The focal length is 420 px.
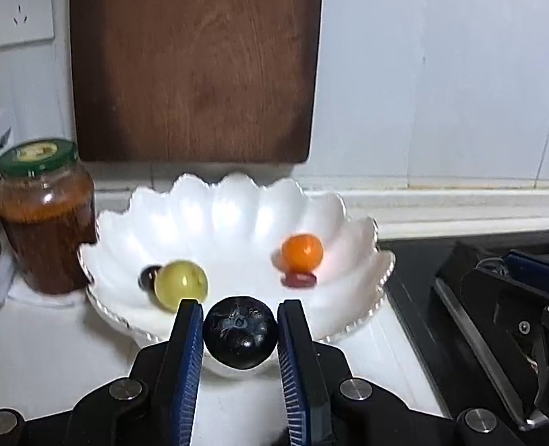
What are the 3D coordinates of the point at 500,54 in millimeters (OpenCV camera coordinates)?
(311, -222, 469)

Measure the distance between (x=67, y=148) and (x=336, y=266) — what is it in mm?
294

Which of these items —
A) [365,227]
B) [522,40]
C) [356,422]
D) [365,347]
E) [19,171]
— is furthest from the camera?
[522,40]

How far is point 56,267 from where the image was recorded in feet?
1.182

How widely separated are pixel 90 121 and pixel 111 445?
1.406 feet

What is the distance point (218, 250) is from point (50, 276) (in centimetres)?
18.7

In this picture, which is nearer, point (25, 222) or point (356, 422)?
point (356, 422)

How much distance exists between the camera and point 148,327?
33.5 centimetres

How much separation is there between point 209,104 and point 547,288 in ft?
1.217

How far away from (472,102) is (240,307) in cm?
50.7

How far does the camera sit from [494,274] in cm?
14.8

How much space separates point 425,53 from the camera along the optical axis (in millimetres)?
459

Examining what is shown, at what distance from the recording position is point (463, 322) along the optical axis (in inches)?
14.56

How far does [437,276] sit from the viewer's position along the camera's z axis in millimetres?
427

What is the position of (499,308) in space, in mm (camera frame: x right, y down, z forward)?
(87, 33, 141)

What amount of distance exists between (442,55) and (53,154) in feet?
1.507

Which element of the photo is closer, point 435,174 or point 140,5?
point 140,5

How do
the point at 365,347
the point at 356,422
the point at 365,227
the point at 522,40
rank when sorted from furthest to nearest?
the point at 522,40
the point at 365,227
the point at 365,347
the point at 356,422

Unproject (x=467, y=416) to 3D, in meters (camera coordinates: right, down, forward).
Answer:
(0.037, 0.036, 0.066)

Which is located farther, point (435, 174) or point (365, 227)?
point (435, 174)

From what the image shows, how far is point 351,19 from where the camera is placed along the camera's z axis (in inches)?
16.85

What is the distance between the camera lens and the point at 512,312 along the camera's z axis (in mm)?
134

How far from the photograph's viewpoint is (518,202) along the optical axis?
57.9 cm
